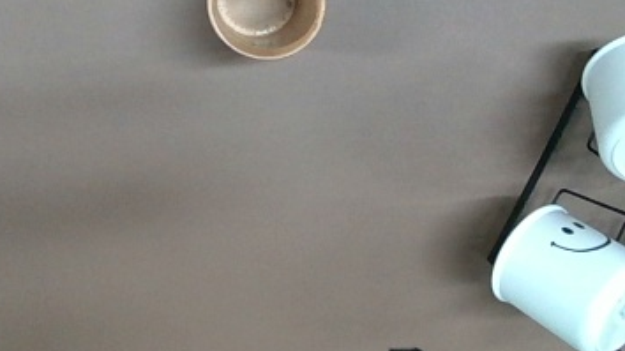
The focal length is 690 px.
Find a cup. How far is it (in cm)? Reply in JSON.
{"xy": [587, 286], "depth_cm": 49.6}
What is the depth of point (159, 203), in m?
0.64
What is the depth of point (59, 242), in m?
0.65
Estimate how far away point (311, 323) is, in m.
0.67
